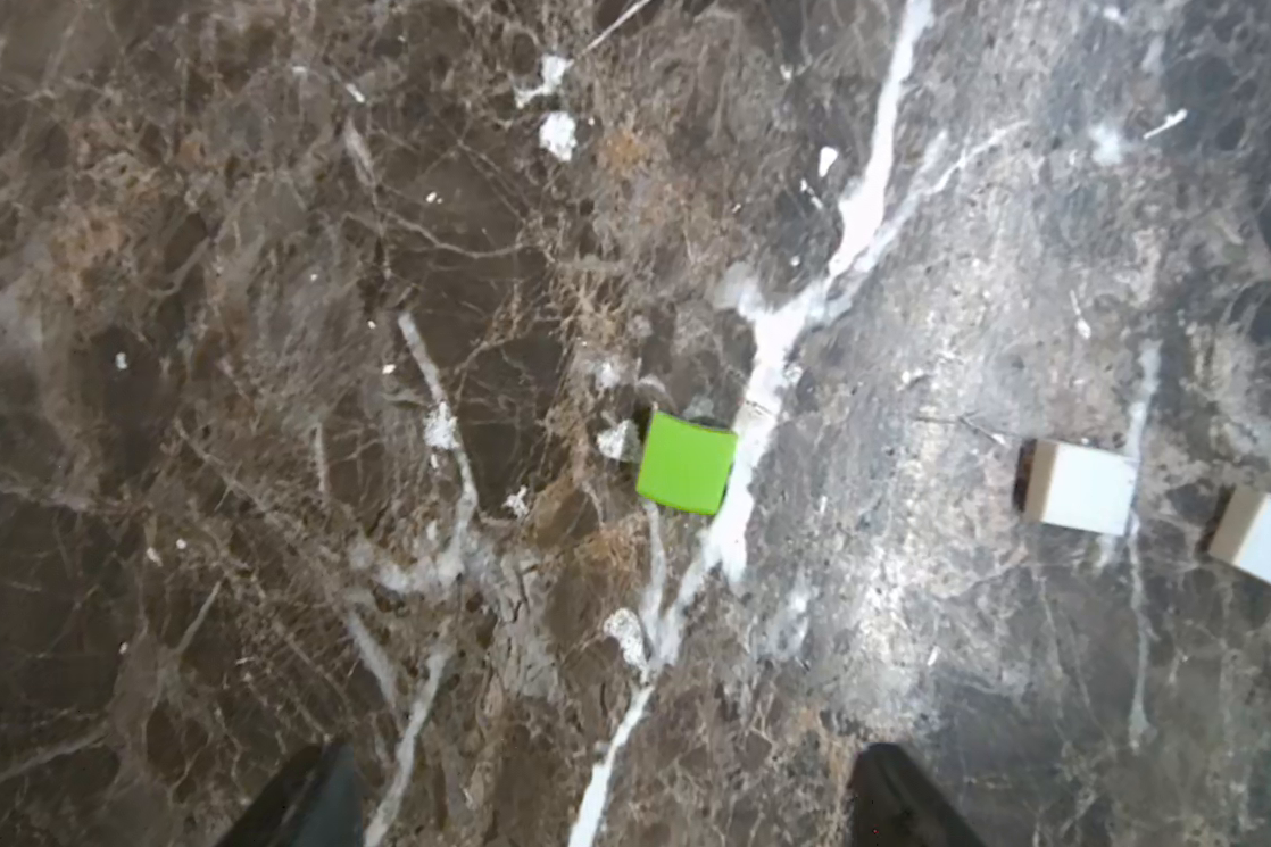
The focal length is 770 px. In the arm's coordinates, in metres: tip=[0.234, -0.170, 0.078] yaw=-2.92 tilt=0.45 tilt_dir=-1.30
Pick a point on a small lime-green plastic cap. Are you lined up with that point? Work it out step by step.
Small lime-green plastic cap: at (688, 453)
Spot straight below the gripper: (607, 594)
Error right in the picture ~ 0.017 m
Error up in the picture ~ 0.030 m
Picture right, in the arm's axes = (cos(yaw), sin(yaw)) = (cos(-2.92), sin(-2.92)) = (-0.976, -0.220)
Picture up, in the arm's axes = (-sin(yaw), cos(yaw)) = (0.220, -0.976)
Move = error right * picture right + error up * picture up = 0.017 * (-0.976, -0.220) + 0.030 * (0.220, -0.976) = (-0.010, -0.033) m
Goal = tip + move = (0.234, -0.170) + (-0.010, -0.033) = (0.224, -0.203) m
Distance to move = sqrt((-0.010)**2 + (-0.033)**2) = 0.034 m
Lined up (within 0.02 m)? 0.034 >= 0.02, so no
